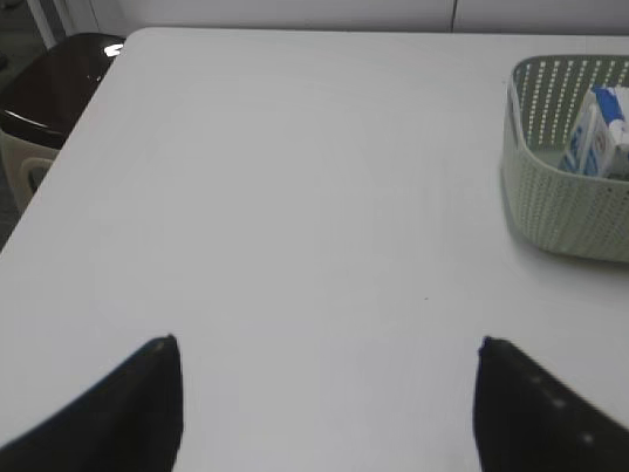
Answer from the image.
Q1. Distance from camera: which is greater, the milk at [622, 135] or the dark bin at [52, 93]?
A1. The dark bin is deeper.

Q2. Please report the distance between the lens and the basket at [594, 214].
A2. Around 0.367m.

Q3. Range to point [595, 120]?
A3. 0.398m or so.

